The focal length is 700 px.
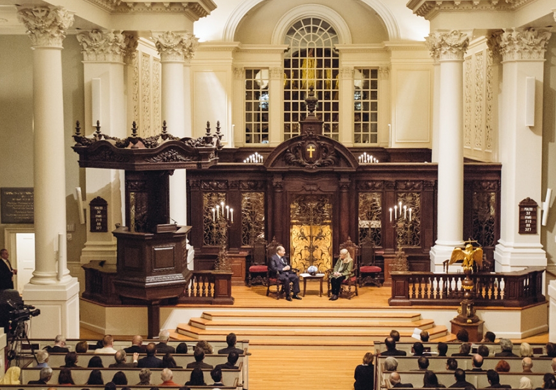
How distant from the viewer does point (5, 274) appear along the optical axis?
1647cm

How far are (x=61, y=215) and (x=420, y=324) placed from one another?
26.4 ft

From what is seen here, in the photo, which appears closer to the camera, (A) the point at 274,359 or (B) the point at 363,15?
(A) the point at 274,359

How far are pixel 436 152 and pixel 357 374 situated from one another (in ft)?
33.6

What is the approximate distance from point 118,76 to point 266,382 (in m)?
8.69

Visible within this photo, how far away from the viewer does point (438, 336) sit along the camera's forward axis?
15360mm

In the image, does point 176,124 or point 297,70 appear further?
point 297,70

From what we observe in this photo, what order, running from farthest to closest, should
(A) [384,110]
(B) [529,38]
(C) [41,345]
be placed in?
1. (A) [384,110]
2. (B) [529,38]
3. (C) [41,345]

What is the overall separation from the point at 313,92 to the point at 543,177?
11.0 m

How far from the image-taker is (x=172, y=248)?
14.5 metres

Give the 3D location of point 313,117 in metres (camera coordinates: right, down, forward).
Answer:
(0.99, -2.13, 19.20)

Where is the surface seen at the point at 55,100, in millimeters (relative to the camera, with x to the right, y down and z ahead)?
(-4369, -1862, 13820)

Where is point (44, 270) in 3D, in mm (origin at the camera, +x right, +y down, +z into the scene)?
(-4589, 1494, 13961)

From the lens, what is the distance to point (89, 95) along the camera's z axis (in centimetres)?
1737

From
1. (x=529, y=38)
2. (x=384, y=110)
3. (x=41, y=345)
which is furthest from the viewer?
(x=384, y=110)

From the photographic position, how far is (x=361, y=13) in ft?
93.0

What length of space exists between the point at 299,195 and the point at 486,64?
6.31 metres

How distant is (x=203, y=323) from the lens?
52.0 ft

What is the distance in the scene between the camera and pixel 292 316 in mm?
16045

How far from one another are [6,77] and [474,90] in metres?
13.0

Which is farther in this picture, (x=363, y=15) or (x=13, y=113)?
(x=363, y=15)

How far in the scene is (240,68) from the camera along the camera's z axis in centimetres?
2857

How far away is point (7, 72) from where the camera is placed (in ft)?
60.3
